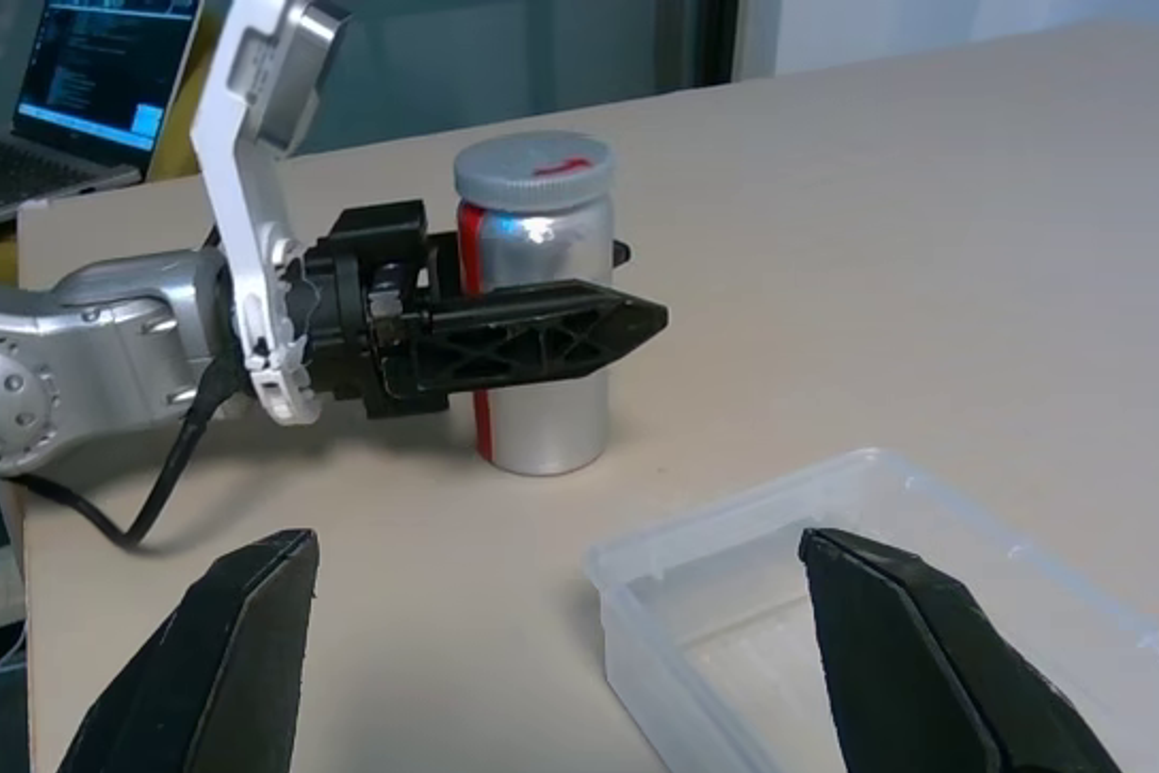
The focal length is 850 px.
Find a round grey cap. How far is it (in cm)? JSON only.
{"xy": [535, 171], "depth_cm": 26.9}
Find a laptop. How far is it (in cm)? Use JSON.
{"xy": [105, 69], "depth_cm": 72.8}
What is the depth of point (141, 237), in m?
0.559
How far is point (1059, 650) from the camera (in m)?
0.236
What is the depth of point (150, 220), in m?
0.580
